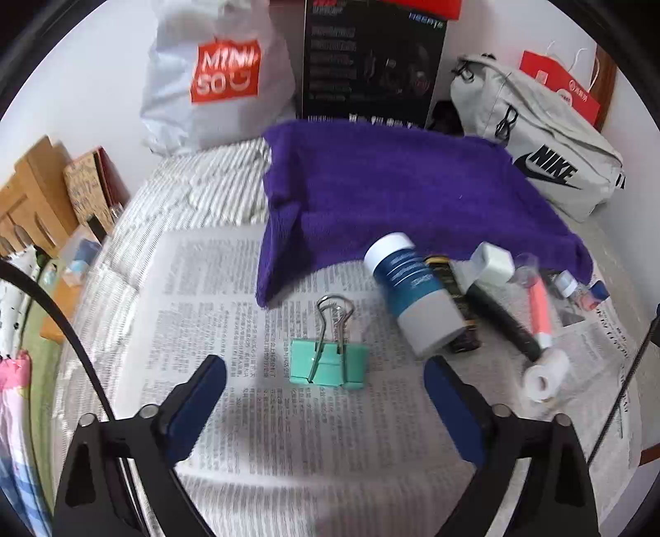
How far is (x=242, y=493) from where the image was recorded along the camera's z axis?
0.305ft

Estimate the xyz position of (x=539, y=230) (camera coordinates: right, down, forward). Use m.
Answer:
(0.271, -0.071, 0.229)

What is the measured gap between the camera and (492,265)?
0.163 meters

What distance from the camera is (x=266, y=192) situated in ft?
0.579

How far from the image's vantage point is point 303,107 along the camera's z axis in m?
0.321

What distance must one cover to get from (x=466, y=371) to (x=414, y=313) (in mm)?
58

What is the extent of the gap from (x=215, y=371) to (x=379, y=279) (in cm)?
11.0

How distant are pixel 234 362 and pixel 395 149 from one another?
1.029ft

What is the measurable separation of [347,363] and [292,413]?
1.61 inches

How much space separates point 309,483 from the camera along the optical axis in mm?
101

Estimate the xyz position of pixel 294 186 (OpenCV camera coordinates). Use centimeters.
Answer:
(-2.6, -8.4, 19.9)

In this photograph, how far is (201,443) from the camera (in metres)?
0.108

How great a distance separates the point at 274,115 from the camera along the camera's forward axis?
300mm

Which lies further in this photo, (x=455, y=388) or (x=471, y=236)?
(x=471, y=236)

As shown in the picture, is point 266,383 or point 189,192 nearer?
point 266,383

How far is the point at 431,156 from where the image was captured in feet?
0.974

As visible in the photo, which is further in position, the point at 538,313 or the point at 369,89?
the point at 369,89
